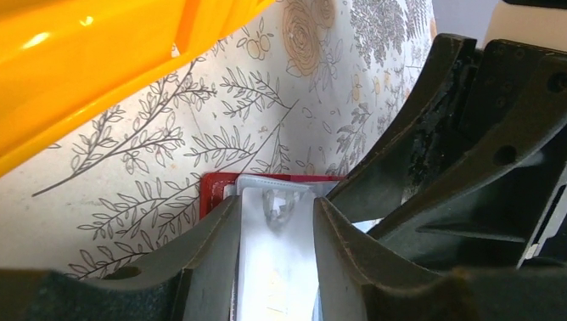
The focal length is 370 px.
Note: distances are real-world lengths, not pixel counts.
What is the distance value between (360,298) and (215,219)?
61 millimetres

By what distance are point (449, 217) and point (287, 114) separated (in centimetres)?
9.3

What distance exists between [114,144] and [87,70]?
1.84 inches

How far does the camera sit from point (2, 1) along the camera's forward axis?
0.09m

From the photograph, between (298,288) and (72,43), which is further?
(298,288)

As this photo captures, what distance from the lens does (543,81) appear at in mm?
142

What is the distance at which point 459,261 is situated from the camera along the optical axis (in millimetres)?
175

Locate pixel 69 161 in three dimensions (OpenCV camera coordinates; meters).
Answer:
(-0.060, 0.000, 0.102)

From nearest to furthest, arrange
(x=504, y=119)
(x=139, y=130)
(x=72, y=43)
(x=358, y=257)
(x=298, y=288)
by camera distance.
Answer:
(x=72, y=43), (x=358, y=257), (x=139, y=130), (x=504, y=119), (x=298, y=288)

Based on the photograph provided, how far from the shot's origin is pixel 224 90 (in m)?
0.15

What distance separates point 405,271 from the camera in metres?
0.07

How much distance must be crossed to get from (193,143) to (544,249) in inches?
13.15

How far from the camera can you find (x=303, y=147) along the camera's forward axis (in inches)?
8.14

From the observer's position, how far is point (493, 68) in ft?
0.58

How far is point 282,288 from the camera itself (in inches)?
6.70

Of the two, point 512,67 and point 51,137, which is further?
point 512,67

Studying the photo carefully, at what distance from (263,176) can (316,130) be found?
0.06 m

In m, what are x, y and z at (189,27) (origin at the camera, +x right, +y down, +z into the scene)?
(-0.023, -0.033, 0.091)

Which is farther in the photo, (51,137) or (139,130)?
(139,130)

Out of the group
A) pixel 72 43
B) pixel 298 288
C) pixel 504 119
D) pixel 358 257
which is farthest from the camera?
pixel 298 288

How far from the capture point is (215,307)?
92 millimetres

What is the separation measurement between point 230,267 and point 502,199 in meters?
0.13

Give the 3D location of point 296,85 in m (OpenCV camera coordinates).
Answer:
(0.007, -0.042, 0.203)
